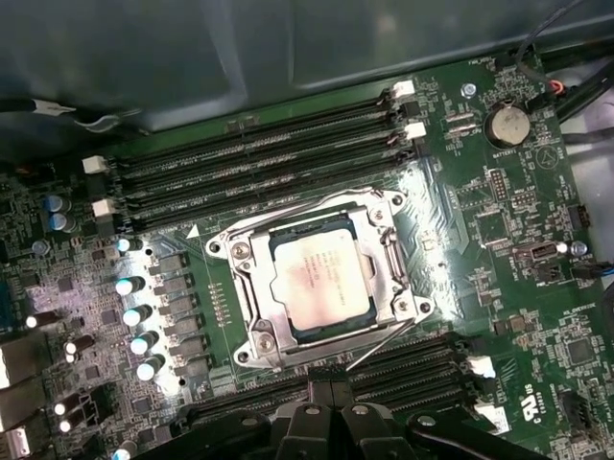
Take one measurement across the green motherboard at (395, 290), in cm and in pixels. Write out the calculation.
Real size ≈ 28.0 cm
Edge pixels: (49, 368), (590, 247)
Apparent size = √((590 − 49)² + (368 − 247)²) = 554 px
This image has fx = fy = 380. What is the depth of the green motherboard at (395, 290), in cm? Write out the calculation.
Distance from the camera = focal length × real size ÷ apparent size = 380 × 28.0 ÷ 554 = 19.2 cm
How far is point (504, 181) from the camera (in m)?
0.197
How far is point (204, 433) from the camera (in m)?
0.099
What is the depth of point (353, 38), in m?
0.151
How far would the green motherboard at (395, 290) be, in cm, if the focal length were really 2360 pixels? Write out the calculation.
Distance from the camera = focal length × real size ÷ apparent size = 2360 × 28.0 ÷ 554 = 119.3 cm
